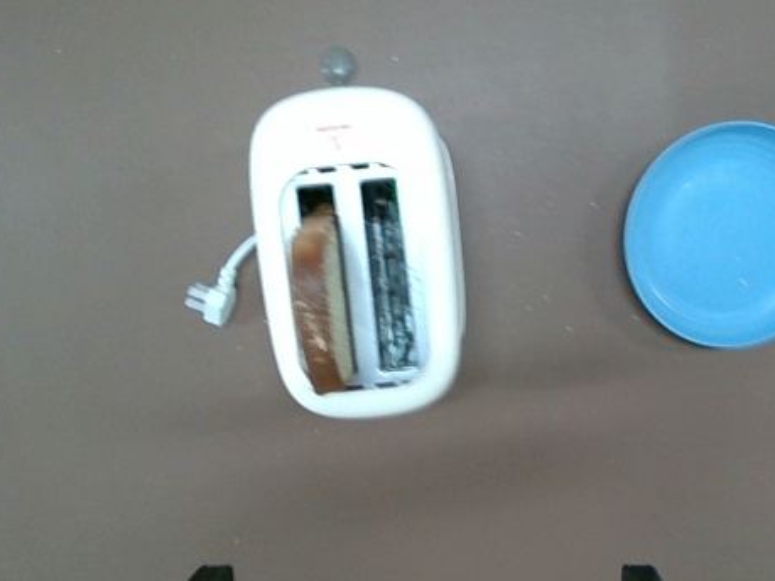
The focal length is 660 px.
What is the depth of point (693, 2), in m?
0.568
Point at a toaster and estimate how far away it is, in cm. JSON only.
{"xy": [362, 249], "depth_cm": 44.1}
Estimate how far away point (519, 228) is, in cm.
59.7
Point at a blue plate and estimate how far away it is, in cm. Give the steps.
Position in the image: (737, 235)
Endpoints: (735, 122), (735, 348)
Size in pixels = 348 - 122 = 226 px
Physical size ~ 20.1 cm
Depth = focal length * physical size / size in pixels = 660 * 20.1 / 226 = 58.7 cm
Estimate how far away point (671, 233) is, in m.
0.594
